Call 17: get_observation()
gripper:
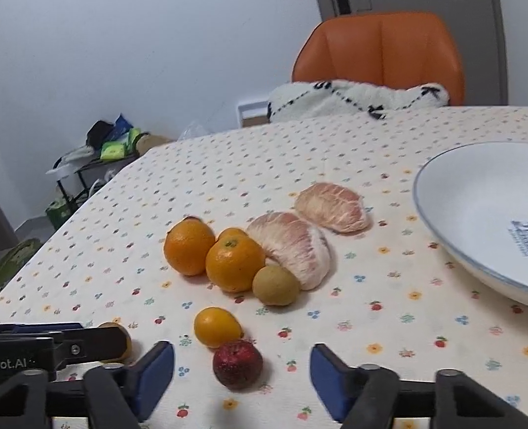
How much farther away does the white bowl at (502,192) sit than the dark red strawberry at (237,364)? About 92 mm.
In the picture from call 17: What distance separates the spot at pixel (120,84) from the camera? 1849 mm, roughly.
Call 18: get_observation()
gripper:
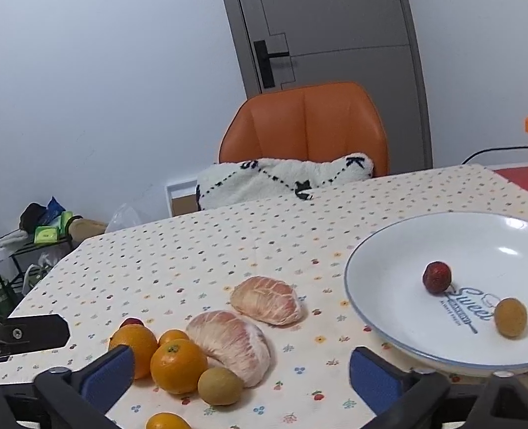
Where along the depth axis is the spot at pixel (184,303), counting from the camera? About 344 mm from the camera.
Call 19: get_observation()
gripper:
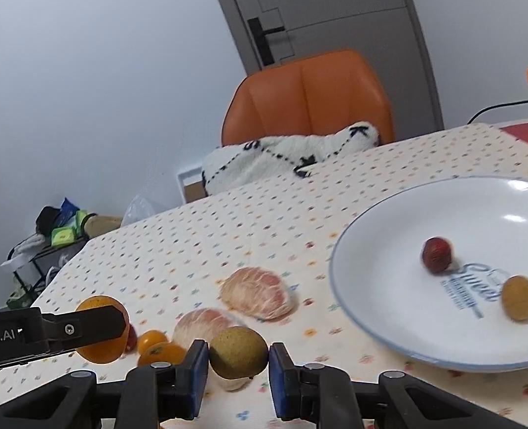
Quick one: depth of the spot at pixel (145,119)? Close to 1730 mm.
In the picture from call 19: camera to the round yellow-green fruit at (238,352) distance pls Maybe 122 mm.
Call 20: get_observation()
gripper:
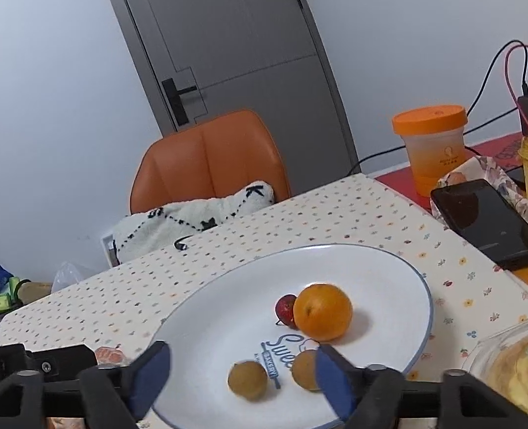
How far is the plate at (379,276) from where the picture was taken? The plate at (379,276) sits about 272 mm away.
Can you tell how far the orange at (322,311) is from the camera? That's 233 mm.
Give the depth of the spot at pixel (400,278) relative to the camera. It's 253 mm away.
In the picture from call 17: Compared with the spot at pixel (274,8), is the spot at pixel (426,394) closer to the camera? yes
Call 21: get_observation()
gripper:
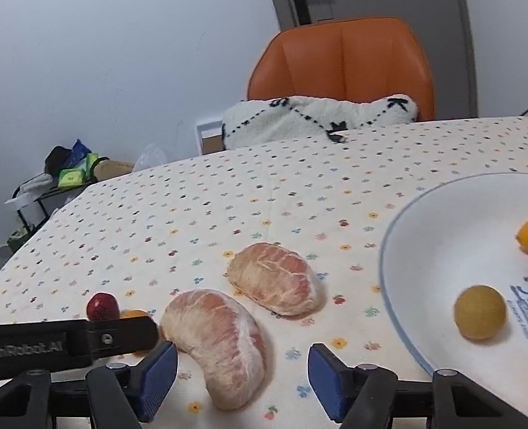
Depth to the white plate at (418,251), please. The white plate at (418,251) sits about 193 mm away.
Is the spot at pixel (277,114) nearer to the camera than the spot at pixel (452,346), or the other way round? Looks like the spot at pixel (452,346).
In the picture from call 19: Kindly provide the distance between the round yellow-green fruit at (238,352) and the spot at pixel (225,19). About 1723 mm.
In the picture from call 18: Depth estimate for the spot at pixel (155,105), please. It's 1711 mm away.
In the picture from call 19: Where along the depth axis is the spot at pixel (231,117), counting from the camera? 1022 mm from the camera.
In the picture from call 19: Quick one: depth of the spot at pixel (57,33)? Estimated at 1517 mm.
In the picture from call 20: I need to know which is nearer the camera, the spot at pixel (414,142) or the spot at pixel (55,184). It's the spot at pixel (414,142).
